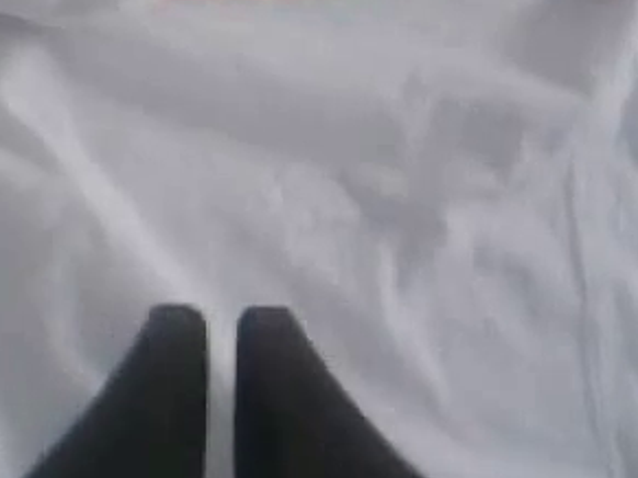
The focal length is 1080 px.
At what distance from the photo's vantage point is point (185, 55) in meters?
0.329

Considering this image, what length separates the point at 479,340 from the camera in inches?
16.69

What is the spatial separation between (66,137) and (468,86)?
16.7cm

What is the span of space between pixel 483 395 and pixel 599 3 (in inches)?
6.73

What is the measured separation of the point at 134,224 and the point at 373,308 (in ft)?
0.340

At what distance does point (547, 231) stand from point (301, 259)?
0.428ft

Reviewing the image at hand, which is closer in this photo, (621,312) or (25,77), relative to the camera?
(25,77)

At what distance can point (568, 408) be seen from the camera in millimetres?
462

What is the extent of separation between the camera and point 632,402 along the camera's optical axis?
49.0 cm

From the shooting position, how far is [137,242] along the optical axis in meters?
0.320

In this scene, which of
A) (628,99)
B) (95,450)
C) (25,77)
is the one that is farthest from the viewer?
(628,99)

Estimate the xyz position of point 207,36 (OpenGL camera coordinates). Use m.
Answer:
(-0.035, 0.064, -0.334)

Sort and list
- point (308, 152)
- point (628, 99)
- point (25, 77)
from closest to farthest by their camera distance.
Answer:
1. point (25, 77)
2. point (308, 152)
3. point (628, 99)

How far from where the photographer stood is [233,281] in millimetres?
347

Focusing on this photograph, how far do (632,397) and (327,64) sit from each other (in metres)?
0.222

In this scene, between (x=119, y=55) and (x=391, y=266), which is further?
(x=391, y=266)

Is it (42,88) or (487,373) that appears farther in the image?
(487,373)

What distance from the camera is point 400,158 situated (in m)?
0.389

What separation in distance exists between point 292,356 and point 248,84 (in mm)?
241

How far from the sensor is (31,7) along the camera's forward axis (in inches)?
11.45

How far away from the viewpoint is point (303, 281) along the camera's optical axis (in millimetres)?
366

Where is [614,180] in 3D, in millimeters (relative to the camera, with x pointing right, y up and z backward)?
(128, 26, -480)

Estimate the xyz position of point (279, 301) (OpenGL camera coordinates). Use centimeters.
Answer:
(-1.3, -2.1, -35.9)
